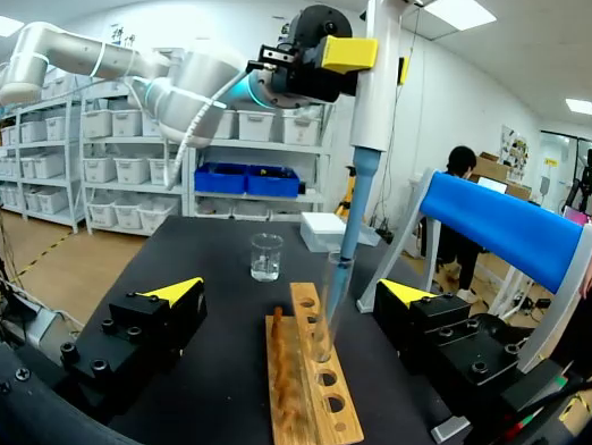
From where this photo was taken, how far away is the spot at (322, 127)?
About 221.5cm.
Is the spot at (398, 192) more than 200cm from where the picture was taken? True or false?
true
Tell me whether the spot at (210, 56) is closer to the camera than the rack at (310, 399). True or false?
false
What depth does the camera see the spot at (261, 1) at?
Depth: 168.8cm.
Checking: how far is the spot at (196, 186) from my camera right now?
I'd estimate 177.7cm.
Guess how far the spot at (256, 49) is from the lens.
That's 191.0cm.
